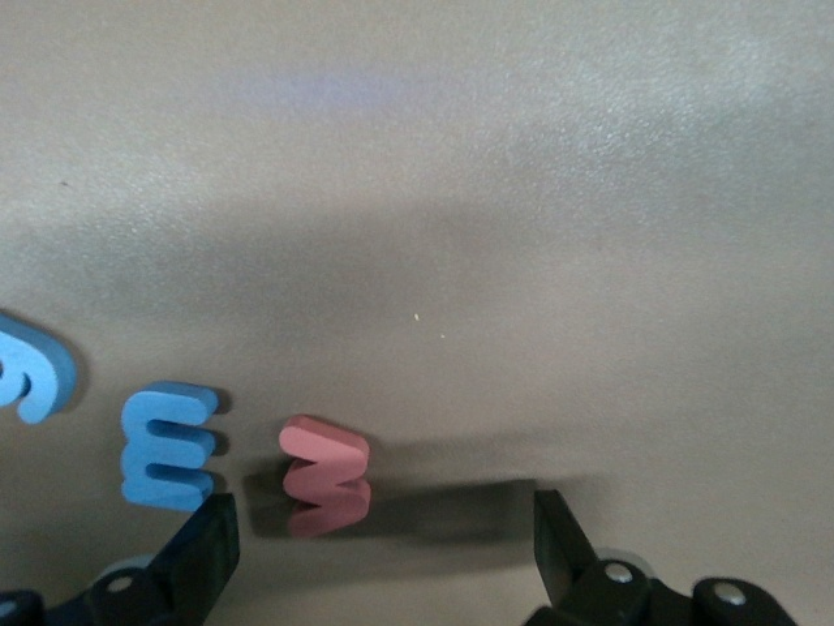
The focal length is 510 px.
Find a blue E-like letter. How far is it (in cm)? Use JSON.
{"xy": [167, 444], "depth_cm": 14.2}
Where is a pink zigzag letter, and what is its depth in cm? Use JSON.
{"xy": [325, 472], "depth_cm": 14.4}
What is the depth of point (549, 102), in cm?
12.5
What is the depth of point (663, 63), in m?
0.123
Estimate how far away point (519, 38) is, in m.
0.122
